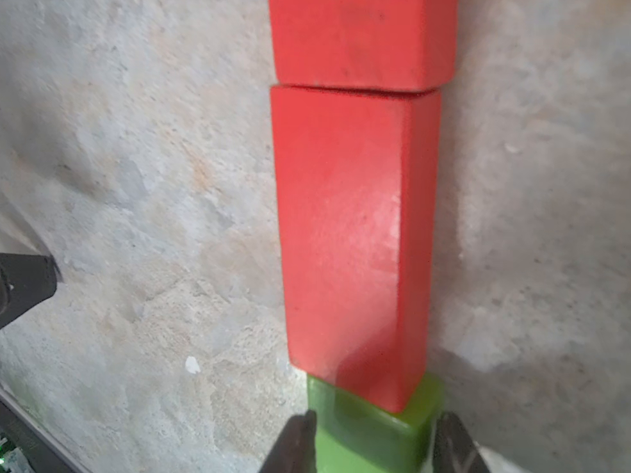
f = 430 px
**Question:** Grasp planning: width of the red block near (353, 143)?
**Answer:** 3.0 centimeters.

